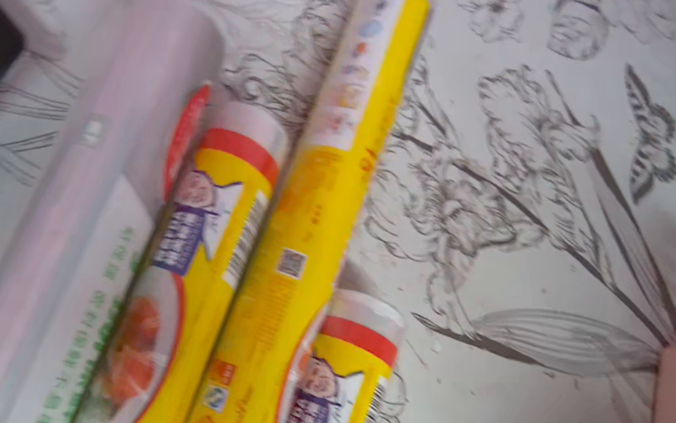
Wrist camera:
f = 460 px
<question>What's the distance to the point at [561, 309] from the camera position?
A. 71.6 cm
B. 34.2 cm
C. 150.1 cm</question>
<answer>B</answer>
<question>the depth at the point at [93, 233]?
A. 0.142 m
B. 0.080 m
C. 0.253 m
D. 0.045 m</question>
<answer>A</answer>
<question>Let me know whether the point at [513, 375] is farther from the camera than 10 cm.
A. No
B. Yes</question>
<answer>B</answer>
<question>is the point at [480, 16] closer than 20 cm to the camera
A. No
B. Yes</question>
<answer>A</answer>
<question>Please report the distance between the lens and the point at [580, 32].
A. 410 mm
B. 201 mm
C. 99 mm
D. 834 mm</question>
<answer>A</answer>
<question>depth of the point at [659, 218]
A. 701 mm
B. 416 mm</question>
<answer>B</answer>
